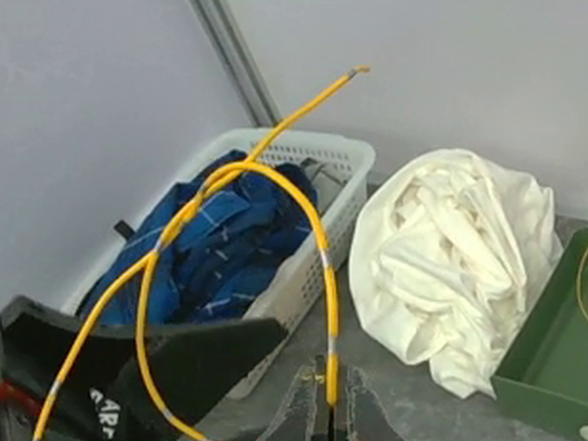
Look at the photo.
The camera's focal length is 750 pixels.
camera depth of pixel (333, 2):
84cm
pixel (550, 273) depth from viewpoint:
69cm
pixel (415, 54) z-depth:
82cm
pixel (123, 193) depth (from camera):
92cm
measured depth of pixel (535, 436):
64cm
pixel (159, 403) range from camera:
33cm
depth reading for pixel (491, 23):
73cm
